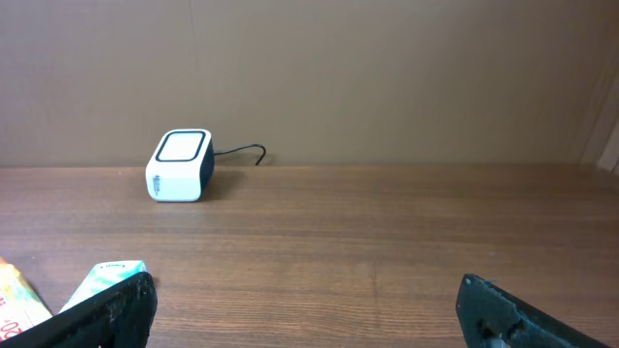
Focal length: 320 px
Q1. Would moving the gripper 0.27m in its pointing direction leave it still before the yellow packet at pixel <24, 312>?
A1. Nope.

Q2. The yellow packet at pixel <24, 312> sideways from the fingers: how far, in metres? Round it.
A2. left by 0.27

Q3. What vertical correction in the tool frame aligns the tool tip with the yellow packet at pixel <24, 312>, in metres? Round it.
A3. down by 0.17

